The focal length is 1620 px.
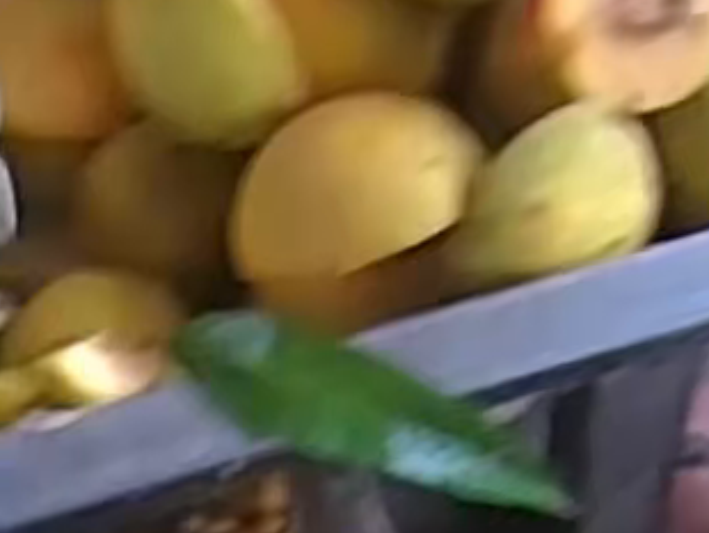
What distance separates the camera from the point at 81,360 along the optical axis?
1.233ft

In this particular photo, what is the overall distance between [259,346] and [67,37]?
0.379 feet

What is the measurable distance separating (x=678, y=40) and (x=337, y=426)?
12.2 centimetres

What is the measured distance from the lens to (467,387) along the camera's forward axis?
0.368m

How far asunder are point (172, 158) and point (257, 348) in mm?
70

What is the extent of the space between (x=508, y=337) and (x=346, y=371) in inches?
1.54

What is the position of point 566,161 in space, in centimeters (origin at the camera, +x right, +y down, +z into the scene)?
(4.9, -2.4, 37.5)

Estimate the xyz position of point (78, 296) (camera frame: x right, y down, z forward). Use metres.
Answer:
(-0.067, 0.007, 0.402)

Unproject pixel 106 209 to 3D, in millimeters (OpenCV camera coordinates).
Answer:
(-64, -15, 421)

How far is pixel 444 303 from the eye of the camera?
1.267 ft

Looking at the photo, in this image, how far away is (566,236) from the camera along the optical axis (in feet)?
1.239

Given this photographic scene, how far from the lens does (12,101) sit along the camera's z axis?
0.426 metres

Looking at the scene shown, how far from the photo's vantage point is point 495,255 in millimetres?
380

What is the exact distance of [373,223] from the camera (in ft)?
1.237

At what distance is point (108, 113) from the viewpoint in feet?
1.399

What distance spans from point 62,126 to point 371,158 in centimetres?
9.5

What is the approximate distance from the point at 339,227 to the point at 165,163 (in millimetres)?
59

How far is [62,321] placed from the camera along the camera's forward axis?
1.313 ft
